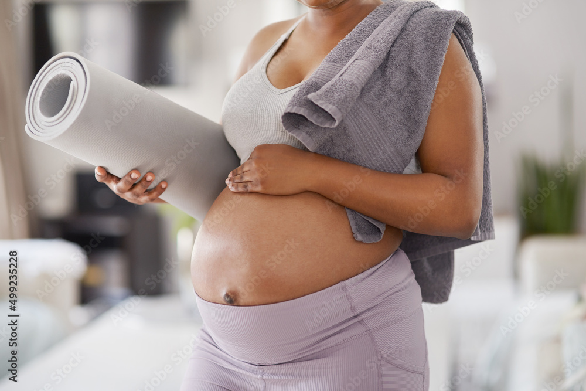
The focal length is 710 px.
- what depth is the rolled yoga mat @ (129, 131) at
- That's 48.8 inches.
